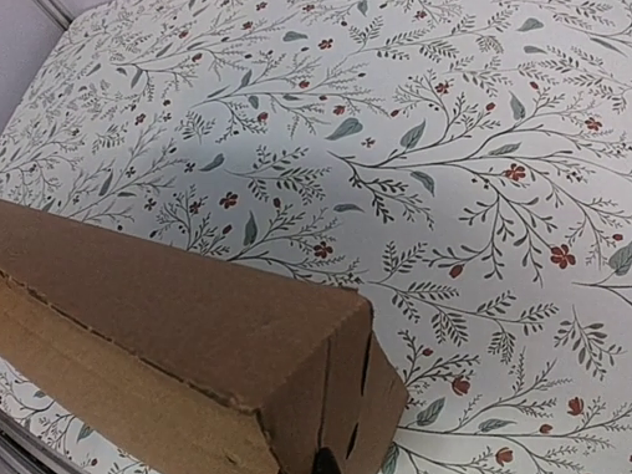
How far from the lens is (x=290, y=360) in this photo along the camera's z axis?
0.239 ft

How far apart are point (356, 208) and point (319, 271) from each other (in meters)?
0.06

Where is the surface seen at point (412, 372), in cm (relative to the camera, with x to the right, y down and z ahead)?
(6.5, 9.0, 26.9)

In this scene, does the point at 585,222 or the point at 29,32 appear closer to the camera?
the point at 585,222

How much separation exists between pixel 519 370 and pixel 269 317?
8.95 inches

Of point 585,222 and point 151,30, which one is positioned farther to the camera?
point 151,30

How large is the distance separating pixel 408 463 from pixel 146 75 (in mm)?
533

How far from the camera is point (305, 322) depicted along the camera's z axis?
8.5 centimetres

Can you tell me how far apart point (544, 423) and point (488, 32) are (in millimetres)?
352

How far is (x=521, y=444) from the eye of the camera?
0.746ft

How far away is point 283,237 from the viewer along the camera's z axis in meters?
0.34

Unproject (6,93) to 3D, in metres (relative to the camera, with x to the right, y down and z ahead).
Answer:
(-0.608, -0.288, 0.652)

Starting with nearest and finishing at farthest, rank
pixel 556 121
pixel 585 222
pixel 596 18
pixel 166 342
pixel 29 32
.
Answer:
pixel 166 342 → pixel 585 222 → pixel 556 121 → pixel 596 18 → pixel 29 32

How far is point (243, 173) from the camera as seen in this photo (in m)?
0.38

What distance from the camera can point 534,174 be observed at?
0.30 metres

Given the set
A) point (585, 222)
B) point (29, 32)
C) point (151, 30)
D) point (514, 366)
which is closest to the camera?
point (514, 366)

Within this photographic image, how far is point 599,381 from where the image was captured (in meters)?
0.23

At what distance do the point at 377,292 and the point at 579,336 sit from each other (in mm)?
147

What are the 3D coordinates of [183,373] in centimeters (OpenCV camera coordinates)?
(-2.3, 2.4, 7.0)

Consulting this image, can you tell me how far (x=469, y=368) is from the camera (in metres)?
0.26

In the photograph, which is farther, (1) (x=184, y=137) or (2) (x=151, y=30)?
(2) (x=151, y=30)

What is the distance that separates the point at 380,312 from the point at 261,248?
0.11m

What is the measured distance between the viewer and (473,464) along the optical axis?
232 millimetres
